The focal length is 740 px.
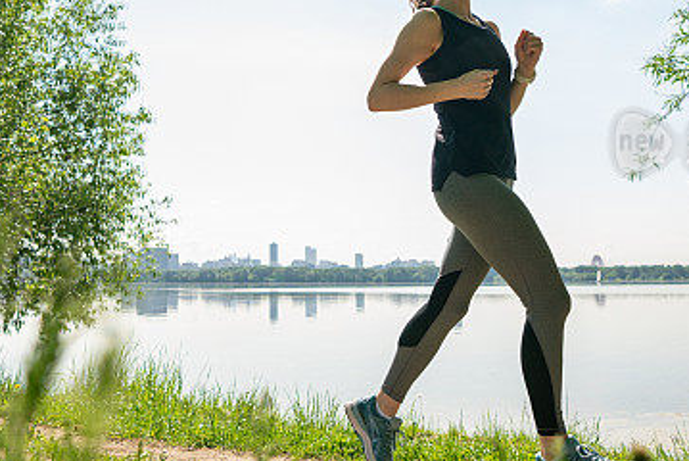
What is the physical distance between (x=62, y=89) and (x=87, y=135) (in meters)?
0.85

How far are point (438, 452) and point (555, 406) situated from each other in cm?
186

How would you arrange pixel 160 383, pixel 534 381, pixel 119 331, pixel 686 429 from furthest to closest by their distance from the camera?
pixel 686 429 > pixel 160 383 > pixel 534 381 > pixel 119 331

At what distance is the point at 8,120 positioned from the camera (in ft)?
32.9

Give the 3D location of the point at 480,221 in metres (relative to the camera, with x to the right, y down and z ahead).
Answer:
(0.66, -0.06, 3.80)

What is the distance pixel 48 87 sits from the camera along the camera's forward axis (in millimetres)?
11369

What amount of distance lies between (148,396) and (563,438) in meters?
5.18

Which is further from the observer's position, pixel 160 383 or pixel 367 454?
pixel 160 383

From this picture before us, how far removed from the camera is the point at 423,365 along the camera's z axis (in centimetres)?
438

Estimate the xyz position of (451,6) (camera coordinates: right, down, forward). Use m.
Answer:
(0.63, -1.34, 4.35)

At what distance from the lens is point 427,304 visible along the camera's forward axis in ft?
14.4

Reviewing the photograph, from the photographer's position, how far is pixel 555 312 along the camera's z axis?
148 inches

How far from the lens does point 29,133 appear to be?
34.2 ft

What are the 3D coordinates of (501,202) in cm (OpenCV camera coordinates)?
(77, -16, 379)

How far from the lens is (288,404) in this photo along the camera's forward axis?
290 inches

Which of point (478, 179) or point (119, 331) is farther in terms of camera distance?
point (478, 179)

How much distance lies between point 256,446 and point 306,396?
6.46 meters

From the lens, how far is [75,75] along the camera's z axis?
38.0 feet

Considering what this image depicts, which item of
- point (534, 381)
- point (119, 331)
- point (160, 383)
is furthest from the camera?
point (160, 383)

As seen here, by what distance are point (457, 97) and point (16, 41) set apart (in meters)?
8.75

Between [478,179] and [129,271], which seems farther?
[129,271]

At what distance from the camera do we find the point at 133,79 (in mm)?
12203

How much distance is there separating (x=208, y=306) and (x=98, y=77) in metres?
35.3
